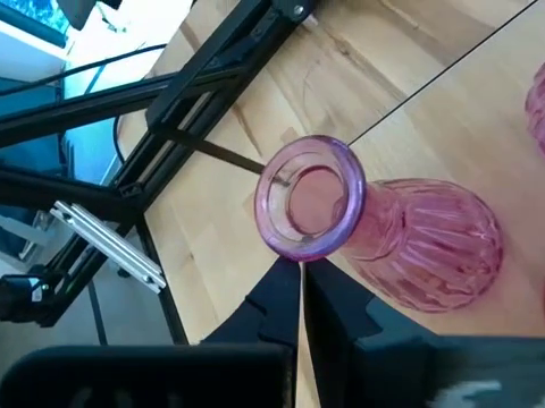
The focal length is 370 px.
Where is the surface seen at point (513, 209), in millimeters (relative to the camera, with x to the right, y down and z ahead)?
(126, 3, 194)

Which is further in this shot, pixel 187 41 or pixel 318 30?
pixel 187 41

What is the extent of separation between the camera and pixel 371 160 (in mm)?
247

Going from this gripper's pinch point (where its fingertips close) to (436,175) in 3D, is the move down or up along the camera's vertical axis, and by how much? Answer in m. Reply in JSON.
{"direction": "up", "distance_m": 0.036}

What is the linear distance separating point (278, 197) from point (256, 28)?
12.70 inches

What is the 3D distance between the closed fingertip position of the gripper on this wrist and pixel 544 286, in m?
0.14

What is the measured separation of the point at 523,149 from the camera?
0.642ft

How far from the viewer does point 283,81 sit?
370mm

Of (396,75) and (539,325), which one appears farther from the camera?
(396,75)

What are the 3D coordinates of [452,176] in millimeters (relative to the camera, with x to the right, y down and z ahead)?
(104, -16, 215)

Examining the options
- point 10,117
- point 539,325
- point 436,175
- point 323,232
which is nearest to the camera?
point 323,232

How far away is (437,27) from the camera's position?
0.923 ft

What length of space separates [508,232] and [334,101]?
18.4cm

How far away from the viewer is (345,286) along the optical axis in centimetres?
8.0

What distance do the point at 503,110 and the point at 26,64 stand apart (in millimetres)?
3738

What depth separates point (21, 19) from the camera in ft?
9.58

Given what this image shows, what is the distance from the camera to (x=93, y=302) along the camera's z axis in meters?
2.07

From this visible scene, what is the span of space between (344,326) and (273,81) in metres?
0.35

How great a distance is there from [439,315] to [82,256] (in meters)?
0.50

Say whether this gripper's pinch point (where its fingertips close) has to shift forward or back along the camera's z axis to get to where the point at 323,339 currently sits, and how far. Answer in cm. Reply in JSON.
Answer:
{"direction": "back", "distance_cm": 3.2}

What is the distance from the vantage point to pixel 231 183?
390 mm

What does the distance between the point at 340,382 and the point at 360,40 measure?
316mm

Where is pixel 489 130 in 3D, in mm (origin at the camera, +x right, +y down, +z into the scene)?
(121, -41, 207)

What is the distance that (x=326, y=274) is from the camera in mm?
86

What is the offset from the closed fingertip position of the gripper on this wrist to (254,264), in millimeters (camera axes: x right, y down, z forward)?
(-25, 39, 242)

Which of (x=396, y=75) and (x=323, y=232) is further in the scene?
(x=396, y=75)

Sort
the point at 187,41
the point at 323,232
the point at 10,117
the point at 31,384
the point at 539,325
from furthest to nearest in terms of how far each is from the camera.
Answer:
the point at 187,41 → the point at 10,117 → the point at 539,325 → the point at 323,232 → the point at 31,384
